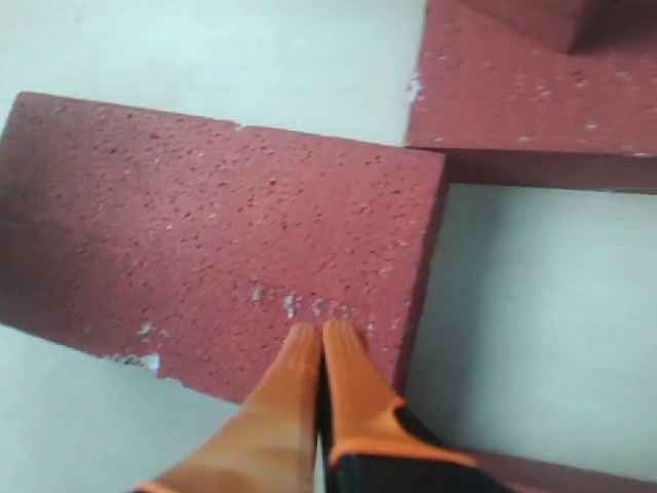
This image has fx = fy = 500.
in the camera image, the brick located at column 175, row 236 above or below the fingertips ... above
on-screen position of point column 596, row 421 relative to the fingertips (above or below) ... below
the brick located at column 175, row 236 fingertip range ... 12.5 cm
